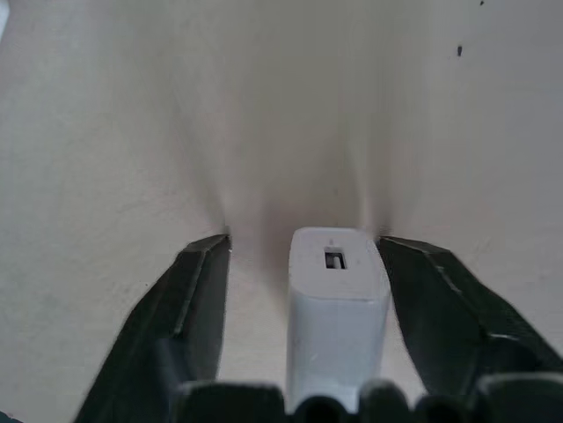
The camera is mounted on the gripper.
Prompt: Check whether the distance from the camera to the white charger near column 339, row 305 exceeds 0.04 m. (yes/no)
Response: yes

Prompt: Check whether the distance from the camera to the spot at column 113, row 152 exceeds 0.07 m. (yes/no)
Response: yes

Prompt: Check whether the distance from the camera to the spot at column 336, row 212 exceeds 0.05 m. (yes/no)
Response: yes

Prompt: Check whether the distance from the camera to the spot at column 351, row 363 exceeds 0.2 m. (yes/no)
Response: no

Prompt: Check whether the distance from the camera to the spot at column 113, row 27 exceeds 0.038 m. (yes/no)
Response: yes

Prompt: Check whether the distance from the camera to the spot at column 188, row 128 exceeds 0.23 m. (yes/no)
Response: no

